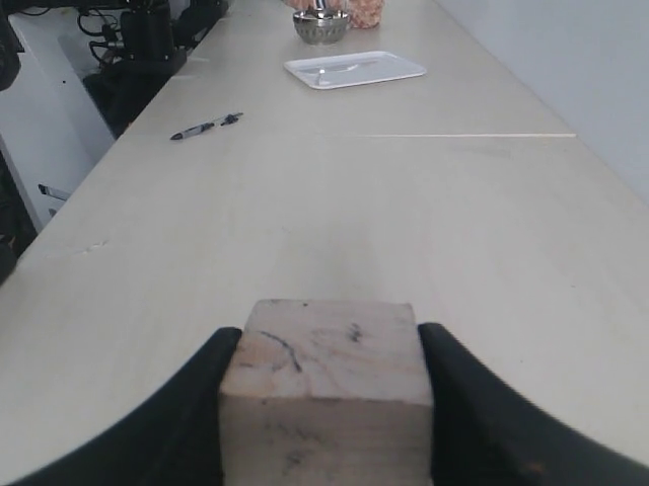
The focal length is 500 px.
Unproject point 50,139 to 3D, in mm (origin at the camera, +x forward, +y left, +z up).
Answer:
(1220, 659, 206)

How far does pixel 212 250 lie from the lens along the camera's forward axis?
0.522 metres

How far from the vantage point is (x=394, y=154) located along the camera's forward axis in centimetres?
70.3

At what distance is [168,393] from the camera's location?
81mm

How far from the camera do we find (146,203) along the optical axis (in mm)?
601

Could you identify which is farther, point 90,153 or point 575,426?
point 90,153

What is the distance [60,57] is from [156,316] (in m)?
0.972

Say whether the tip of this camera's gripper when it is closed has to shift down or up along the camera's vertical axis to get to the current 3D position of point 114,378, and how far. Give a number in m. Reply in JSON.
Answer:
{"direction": "down", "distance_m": 0.086}

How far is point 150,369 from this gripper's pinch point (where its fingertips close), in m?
0.318

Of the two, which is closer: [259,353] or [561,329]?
[259,353]

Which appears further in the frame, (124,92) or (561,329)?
(124,92)

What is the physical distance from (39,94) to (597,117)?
44.78 inches

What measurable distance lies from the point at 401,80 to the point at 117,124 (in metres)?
0.716

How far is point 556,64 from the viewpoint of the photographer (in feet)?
2.665

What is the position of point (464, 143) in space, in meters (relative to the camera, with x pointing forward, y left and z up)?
(0.732, -0.207, 0.119)

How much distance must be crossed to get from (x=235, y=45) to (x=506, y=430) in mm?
1239

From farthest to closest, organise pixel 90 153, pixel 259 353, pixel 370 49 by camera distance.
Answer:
pixel 90 153 > pixel 370 49 > pixel 259 353

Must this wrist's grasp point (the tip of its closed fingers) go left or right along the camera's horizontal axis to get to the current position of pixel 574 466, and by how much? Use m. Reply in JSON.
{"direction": "right", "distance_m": 0.028}

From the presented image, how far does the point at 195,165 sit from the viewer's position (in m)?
0.683

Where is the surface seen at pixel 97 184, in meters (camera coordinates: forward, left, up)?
(0.638, 0.285, 0.050)

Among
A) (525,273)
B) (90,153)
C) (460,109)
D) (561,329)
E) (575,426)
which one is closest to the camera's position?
(575,426)

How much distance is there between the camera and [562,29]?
787mm

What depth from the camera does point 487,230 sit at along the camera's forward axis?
1.796ft

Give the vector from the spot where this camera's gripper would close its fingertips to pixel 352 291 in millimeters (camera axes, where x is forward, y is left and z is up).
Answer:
(347, -26, -29)

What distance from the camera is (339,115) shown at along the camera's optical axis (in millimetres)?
824

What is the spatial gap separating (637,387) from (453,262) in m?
0.182

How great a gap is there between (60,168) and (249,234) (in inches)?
37.21
